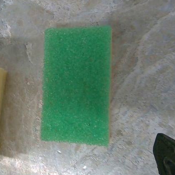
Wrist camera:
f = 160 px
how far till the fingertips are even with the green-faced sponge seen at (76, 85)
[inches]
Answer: Roughly 2.8in.
